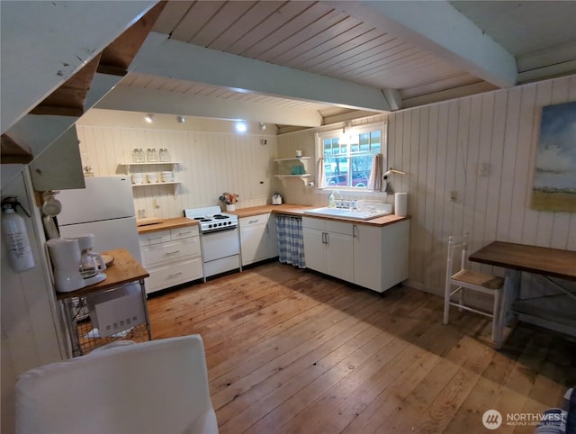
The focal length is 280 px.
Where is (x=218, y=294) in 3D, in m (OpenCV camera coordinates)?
(-0.86, 0.95, 3.40)

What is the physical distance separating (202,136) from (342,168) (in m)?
2.14

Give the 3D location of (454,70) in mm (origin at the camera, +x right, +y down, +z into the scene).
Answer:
(1536, -1346, 2551)

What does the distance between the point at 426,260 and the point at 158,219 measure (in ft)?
11.3

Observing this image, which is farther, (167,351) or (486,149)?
(486,149)

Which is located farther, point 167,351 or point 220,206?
point 220,206

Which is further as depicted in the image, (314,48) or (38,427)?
(314,48)

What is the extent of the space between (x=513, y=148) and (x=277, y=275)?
2990 mm

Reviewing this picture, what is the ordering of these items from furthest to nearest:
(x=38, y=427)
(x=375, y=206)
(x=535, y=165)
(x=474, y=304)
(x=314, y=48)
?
(x=375, y=206) → (x=474, y=304) → (x=535, y=165) → (x=314, y=48) → (x=38, y=427)

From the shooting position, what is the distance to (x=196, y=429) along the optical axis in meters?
1.00

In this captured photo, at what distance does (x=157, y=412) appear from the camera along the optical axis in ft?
3.39

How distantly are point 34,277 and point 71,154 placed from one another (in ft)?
2.56

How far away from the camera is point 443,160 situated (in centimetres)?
292

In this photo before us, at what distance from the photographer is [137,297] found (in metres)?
1.91

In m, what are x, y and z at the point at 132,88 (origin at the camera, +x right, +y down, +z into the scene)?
(-1.52, -1.25, 2.71)

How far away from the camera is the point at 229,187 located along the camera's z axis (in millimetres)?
4523

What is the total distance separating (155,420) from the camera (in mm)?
1028

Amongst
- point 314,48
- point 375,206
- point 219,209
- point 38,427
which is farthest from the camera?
point 219,209

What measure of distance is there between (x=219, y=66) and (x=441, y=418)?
8.91ft

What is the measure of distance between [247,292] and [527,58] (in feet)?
11.6

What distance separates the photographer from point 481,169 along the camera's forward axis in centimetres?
267

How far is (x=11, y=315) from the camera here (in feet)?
4.38

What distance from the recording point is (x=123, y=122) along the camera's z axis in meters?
3.44
